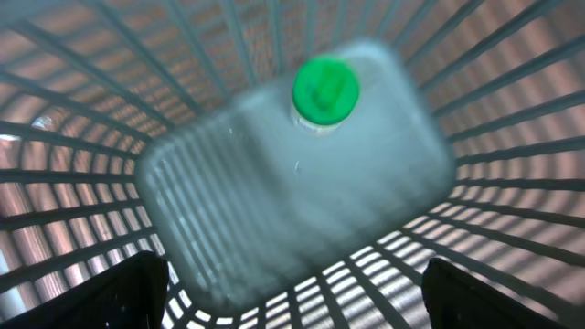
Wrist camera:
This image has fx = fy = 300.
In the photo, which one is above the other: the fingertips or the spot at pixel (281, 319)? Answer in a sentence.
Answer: The fingertips appear above the spot at pixel (281, 319) in the photo.
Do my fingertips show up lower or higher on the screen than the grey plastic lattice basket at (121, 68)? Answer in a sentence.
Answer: In the picture, the fingertips appear lower than the grey plastic lattice basket at (121, 68).
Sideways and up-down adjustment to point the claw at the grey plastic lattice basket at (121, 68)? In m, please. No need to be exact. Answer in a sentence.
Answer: You point straight at the grey plastic lattice basket after moving 0.13 meters left and 0.04 meters up.
